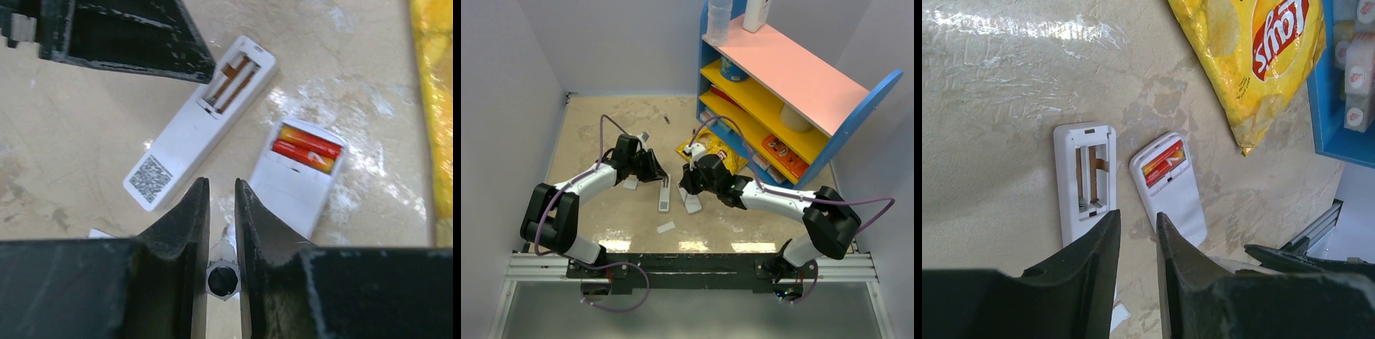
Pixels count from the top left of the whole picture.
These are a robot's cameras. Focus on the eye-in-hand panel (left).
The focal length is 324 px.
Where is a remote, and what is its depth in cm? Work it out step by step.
Location: (295, 192)
Edge pixels: (258, 158), (330, 190)
Size in the image = √((330 - 258)² + (190 - 158)²) = 79 px
True size ≈ 5.3 cm
Distance from the camera = focal length · true size / size in the image = 324 · 5.3 / 79 = 21.7 cm
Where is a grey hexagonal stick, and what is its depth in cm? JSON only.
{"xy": [224, 276], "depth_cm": 10.8}
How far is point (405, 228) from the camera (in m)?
0.215
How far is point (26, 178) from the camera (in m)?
0.303
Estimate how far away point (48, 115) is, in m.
0.303
